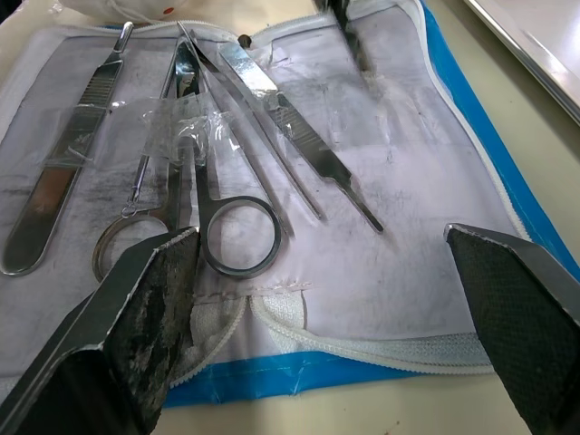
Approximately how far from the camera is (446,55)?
5.44 inches

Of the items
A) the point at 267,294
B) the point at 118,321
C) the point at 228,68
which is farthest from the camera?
the point at 228,68

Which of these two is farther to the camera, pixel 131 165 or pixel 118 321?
pixel 131 165

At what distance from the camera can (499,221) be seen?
9.3 centimetres

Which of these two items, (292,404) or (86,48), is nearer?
(292,404)

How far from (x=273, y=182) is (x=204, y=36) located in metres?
0.089

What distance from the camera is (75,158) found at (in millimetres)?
109

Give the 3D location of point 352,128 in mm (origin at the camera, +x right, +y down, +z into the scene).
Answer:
(21, -28, 114)

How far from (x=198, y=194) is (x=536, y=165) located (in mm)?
102

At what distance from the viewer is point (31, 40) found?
145 mm

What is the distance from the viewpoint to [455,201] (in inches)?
3.82

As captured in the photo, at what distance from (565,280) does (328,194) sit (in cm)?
5.6

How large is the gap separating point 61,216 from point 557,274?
116mm

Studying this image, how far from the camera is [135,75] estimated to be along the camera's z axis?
0.441 ft

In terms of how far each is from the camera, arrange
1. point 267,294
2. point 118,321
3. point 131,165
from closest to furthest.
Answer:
point 118,321 < point 267,294 < point 131,165

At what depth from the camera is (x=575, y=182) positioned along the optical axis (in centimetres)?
10.2

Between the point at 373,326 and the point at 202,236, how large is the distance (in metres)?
0.048

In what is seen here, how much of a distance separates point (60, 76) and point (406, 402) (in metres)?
0.158

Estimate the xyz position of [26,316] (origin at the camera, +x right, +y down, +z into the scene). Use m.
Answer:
(-0.059, 0.023, 0.080)

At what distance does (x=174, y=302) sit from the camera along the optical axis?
80 mm

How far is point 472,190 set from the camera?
3.87 inches

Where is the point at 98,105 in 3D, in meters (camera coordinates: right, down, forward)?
(-0.066, -0.038, 0.124)

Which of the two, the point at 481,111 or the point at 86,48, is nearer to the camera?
the point at 481,111
